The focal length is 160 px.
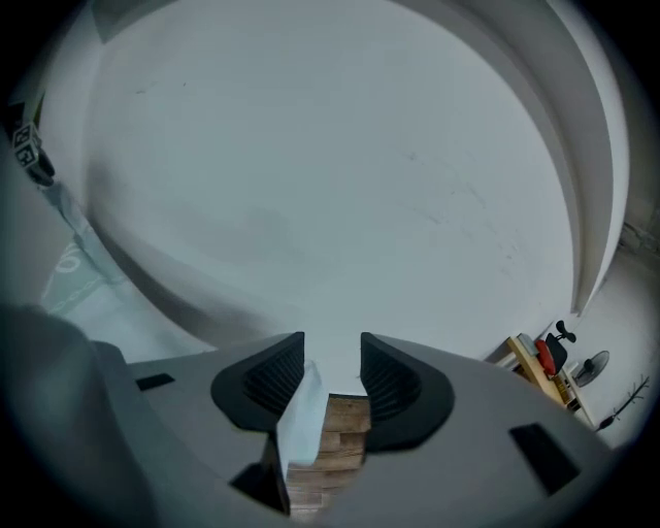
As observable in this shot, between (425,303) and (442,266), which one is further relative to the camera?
(425,303)

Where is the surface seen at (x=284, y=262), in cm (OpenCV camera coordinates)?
(-9.5, 0.3, 30.7)

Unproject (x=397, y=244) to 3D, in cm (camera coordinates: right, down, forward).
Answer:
(13.6, -3.3, 30.3)

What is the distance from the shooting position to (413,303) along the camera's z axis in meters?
0.39

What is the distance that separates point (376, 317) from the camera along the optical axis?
0.40 m

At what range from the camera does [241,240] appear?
27.8 centimetres

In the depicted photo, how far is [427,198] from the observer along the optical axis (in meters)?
0.26

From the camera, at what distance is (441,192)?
0.25 metres

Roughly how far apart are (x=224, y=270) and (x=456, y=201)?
52.0cm

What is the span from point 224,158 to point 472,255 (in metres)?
0.59

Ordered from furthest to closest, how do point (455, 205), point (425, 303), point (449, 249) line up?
point (425, 303), point (449, 249), point (455, 205)

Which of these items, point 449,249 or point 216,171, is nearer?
point 216,171

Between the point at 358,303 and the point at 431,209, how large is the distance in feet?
0.87

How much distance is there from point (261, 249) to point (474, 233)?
0.49 meters

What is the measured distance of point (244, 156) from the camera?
0.21 metres

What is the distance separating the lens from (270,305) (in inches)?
14.13

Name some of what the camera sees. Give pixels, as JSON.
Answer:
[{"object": "wooden floor", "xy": [339, 434]}]

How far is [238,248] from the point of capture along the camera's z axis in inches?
11.18
